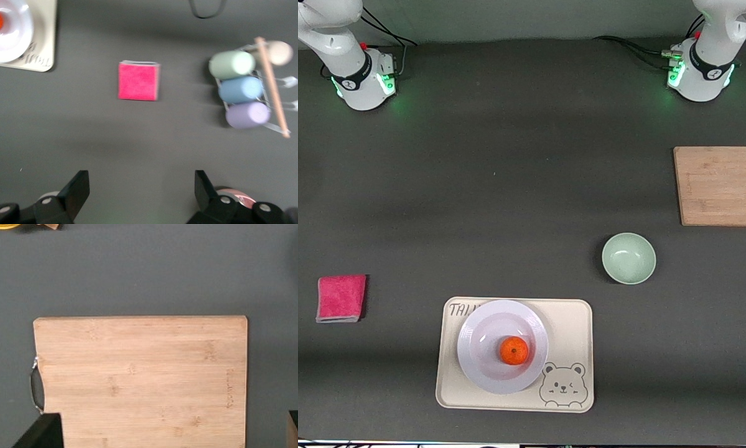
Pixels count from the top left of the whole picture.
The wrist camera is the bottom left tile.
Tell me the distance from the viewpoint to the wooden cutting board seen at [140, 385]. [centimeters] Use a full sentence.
Relative to the camera, the wooden cutting board seen at [140, 385] sits at a depth of 63.7 cm.
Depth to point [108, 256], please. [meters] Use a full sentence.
The camera is separated from point [108, 256] by 0.587 m.
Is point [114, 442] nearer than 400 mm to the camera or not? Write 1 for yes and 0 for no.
0
